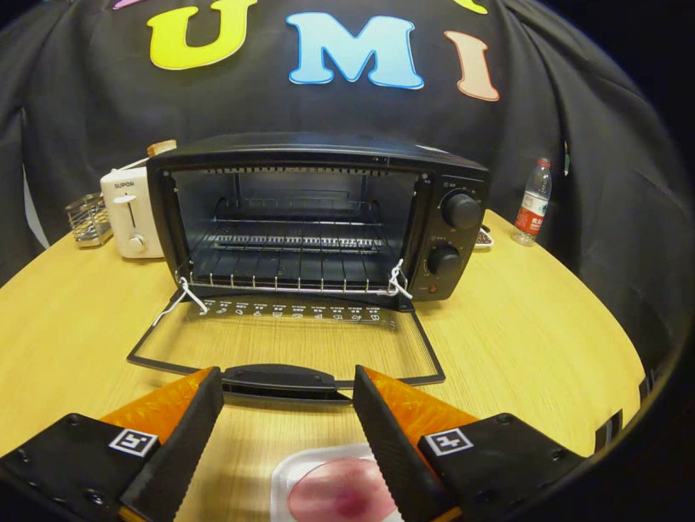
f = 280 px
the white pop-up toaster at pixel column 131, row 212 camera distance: 29.8 centimeters
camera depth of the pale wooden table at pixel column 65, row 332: 19.9 centimeters
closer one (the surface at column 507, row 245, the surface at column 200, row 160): the surface at column 200, row 160
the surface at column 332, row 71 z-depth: 55.1 centimeters
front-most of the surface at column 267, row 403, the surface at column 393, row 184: the surface at column 267, row 403
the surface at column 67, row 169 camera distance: 45.1 centimeters
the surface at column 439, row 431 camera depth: 7.9 centimeters
